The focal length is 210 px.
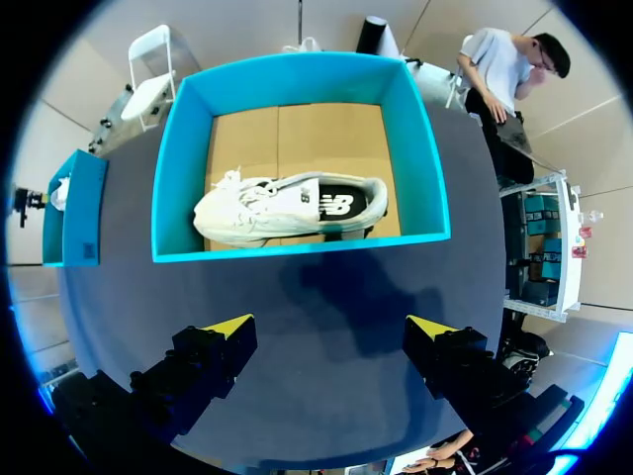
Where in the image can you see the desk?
(119, 317)

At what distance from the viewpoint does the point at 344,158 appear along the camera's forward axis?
0.354 meters

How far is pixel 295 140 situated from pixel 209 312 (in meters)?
0.357

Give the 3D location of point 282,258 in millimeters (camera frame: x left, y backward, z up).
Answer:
(81, -343, -26)

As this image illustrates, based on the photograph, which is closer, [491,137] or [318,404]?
[318,404]

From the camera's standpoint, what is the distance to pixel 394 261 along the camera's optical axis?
0.360 m

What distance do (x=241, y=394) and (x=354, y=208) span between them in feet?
1.412

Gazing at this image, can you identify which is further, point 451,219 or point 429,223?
point 451,219

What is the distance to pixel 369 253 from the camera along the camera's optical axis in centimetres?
35.7

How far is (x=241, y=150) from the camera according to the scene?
0.336 meters

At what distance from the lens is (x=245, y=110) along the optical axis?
33.6 centimetres

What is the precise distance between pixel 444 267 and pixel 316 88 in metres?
0.423

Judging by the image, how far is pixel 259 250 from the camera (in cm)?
20.2

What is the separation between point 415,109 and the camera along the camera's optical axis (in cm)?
24.0

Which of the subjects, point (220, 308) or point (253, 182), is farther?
point (220, 308)

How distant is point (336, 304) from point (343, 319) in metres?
0.031

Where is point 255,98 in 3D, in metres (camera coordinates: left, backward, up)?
(0.142, -0.306, 0.274)

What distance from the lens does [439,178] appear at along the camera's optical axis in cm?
22.7
